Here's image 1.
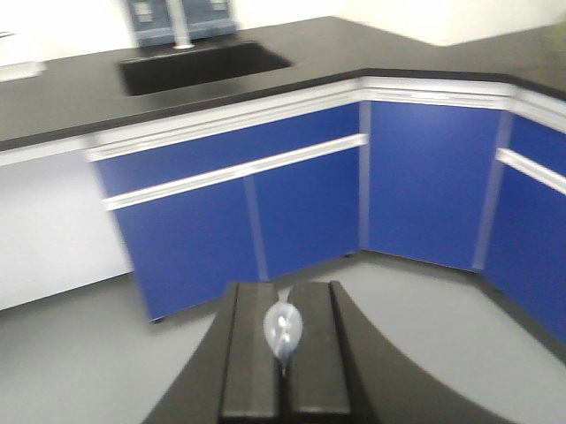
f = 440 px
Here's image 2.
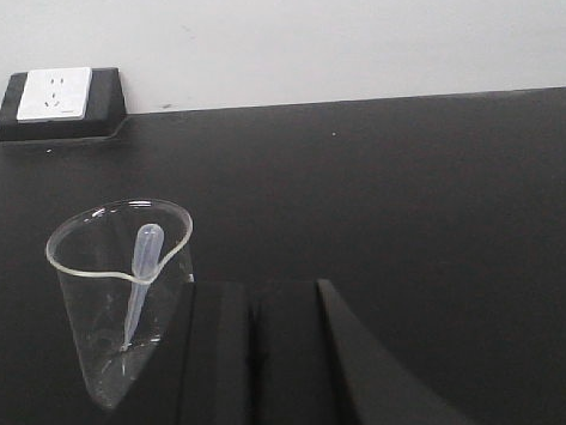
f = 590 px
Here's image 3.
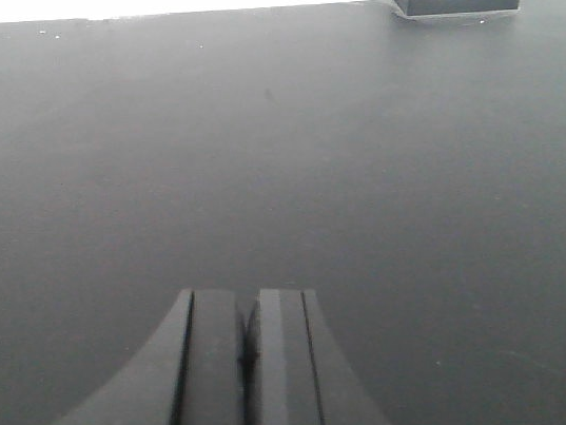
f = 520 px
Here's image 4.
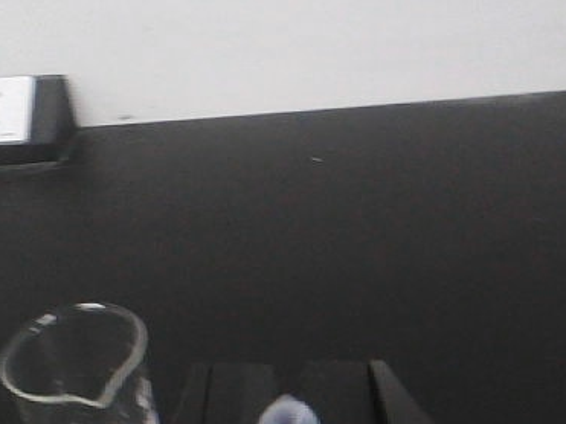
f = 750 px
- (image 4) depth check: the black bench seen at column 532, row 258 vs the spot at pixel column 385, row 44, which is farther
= spot at pixel column 385, row 44
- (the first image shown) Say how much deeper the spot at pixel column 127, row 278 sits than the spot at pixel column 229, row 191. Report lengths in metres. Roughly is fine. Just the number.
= 0.4
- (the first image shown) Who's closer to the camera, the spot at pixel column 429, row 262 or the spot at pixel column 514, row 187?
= spot at pixel column 514, row 187
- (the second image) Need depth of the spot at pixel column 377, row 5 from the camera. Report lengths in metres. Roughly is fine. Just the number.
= 0.8
